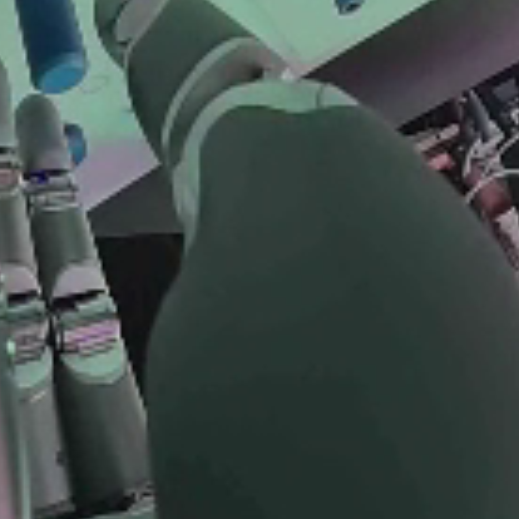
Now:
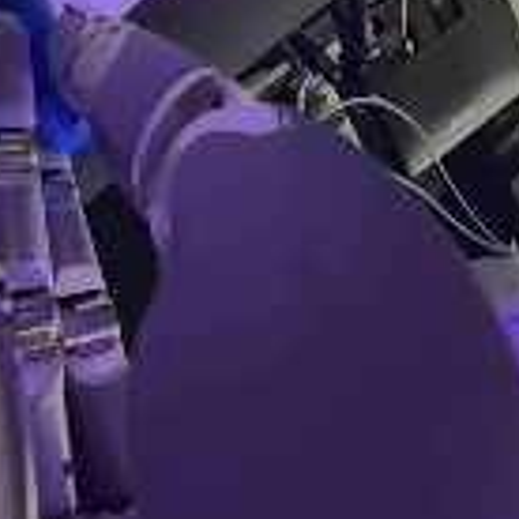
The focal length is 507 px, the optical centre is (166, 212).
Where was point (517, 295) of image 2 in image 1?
out of view
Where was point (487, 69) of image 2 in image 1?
out of view
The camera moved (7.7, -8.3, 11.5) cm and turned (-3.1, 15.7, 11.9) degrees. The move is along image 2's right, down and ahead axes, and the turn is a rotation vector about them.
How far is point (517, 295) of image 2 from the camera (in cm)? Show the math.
Match in image 1: out of view, so can't triangulate
Depth ≈ 38.7 cm
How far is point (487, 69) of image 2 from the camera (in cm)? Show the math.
Match in image 1: out of view, so can't triangulate
Depth ≈ 123.5 cm
